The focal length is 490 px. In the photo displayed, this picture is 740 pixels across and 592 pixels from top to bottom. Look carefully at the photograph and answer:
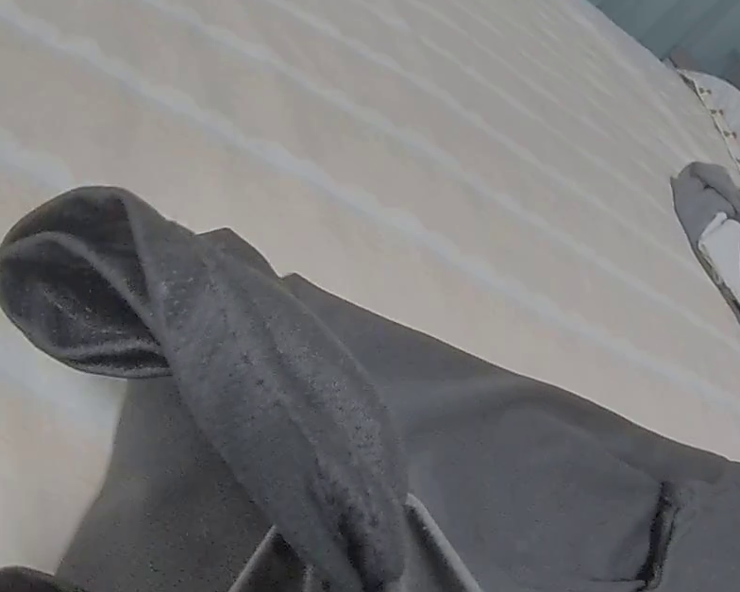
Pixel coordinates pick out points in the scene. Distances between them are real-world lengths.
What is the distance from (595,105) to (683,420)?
0.426 metres

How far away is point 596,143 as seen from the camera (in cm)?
50.6

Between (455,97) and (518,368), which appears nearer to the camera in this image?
(518,368)

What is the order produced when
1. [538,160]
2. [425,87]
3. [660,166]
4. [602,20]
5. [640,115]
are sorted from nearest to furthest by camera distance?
[425,87]
[538,160]
[660,166]
[640,115]
[602,20]

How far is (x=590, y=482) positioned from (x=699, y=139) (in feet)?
3.030

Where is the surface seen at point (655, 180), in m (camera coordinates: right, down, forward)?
(0.366, -0.140, 0.563)

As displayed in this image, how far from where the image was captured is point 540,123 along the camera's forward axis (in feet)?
1.483

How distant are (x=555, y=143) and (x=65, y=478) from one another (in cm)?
46.3

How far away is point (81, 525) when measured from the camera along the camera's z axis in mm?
133

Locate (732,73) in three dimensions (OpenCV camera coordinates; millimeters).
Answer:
(1334, -777, 1428)

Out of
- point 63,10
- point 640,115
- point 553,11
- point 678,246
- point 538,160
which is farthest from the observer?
point 553,11

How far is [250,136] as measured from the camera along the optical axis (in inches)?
9.80

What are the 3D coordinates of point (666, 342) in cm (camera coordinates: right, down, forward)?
(25.0, 4.3, 37.9)

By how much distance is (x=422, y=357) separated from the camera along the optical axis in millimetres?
222

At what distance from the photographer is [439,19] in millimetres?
457

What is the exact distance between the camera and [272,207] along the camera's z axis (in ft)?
0.773

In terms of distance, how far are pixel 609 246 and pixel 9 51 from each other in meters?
0.451

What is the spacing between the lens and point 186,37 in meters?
0.259

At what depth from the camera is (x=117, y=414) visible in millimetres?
155

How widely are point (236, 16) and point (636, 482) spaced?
1.281ft

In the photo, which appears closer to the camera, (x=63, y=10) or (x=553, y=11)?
(x=63, y=10)

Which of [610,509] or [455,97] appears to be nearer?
[610,509]

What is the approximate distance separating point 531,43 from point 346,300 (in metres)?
0.531
